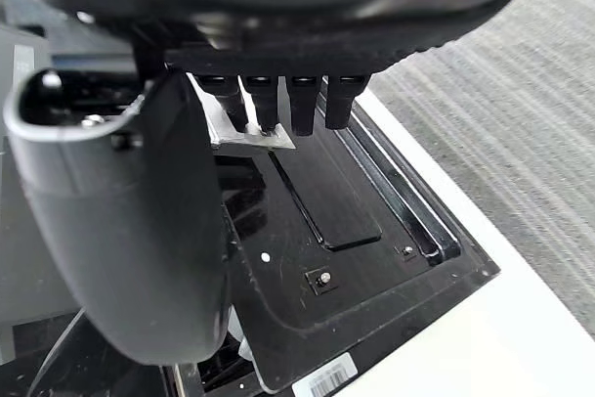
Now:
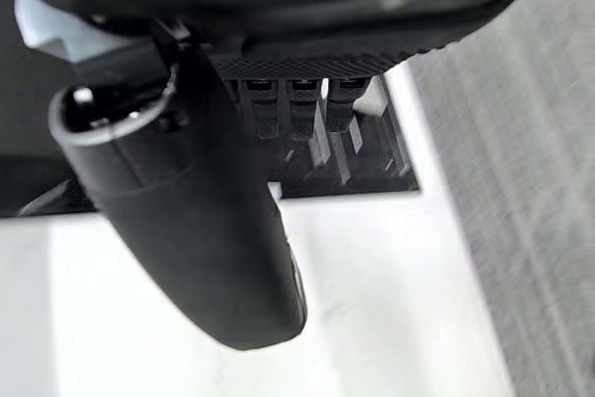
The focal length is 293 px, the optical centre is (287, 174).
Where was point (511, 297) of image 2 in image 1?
out of view
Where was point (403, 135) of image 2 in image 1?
[448, 206]
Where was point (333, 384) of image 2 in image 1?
out of view
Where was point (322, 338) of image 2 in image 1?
out of view
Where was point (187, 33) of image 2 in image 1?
on the gripper
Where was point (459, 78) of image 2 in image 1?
[482, 130]
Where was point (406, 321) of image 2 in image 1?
out of view
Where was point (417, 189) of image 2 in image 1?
[493, 266]
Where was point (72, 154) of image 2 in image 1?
on the gripper
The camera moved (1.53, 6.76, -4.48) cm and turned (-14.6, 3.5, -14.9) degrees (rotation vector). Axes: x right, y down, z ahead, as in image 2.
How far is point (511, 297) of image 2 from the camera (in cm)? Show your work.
In image 1: out of view, so can't triangulate
Estimated depth ≈ 53.1 cm
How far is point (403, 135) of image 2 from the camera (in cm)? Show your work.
In image 1: (448, 206)
Lens distortion: small
With the camera's turn undone = (448, 206) rotated by (14.6, -3.5, 14.9) degrees = (420, 169)
Parallax in y = 169 - 135 = 34 px
Pixels from centre = 169 - 174 = -5 px
Depth = (focal length * move down - pixels from centre * move ahead) / parallax = (293 * 6.76 - (-5) * (-4.48)) / 34 = (1980.68 - 22.4) / 34 = 1958.28 / 34 = 57.6 cm
